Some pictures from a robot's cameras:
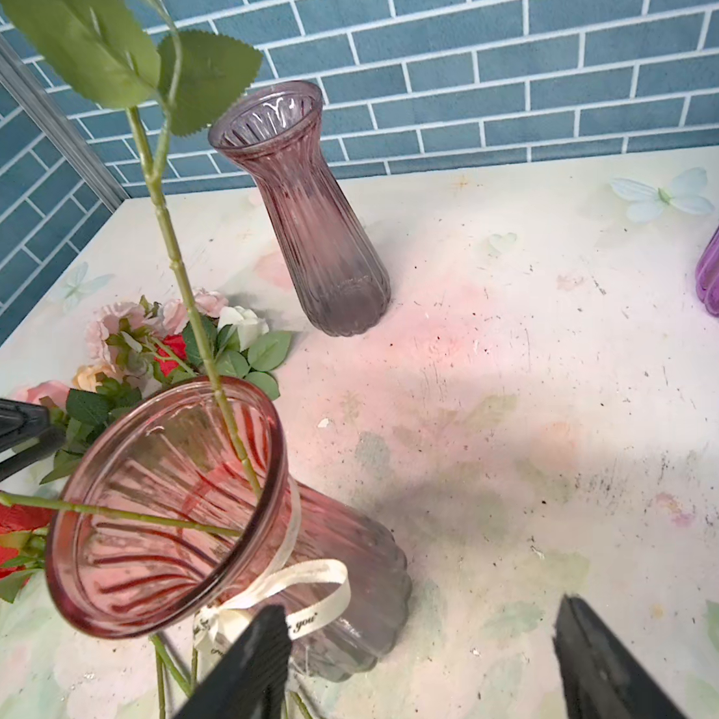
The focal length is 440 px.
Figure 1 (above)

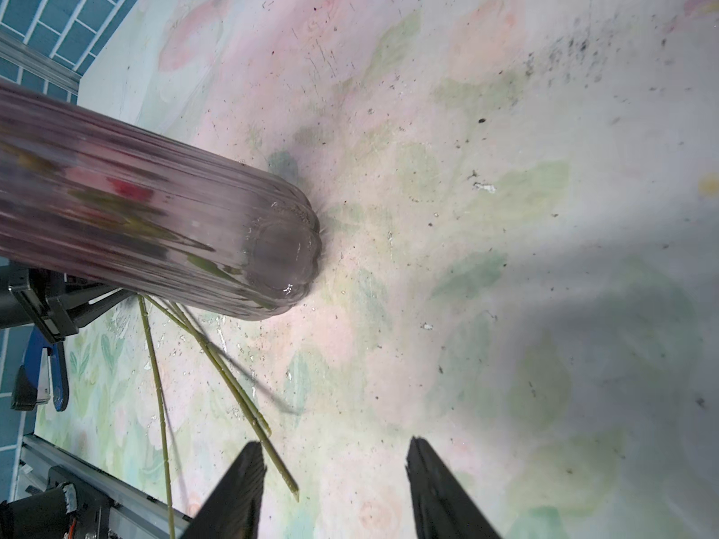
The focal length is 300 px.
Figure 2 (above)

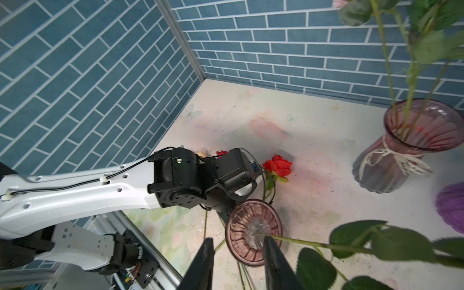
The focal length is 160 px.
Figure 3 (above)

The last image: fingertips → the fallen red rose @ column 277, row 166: 40.1 cm
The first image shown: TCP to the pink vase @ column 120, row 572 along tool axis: 6.3 cm
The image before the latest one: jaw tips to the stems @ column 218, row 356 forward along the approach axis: 15.9 cm
